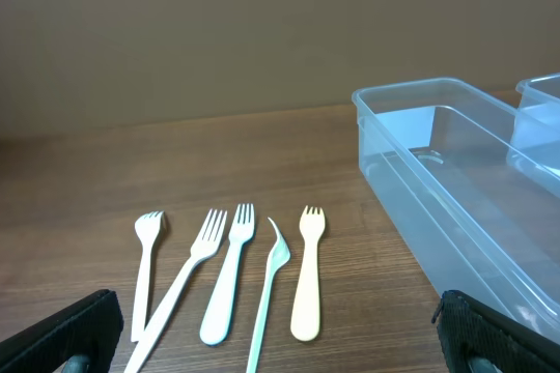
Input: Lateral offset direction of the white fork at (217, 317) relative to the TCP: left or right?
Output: left
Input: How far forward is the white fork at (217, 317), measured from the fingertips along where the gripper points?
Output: Close to 13 cm.
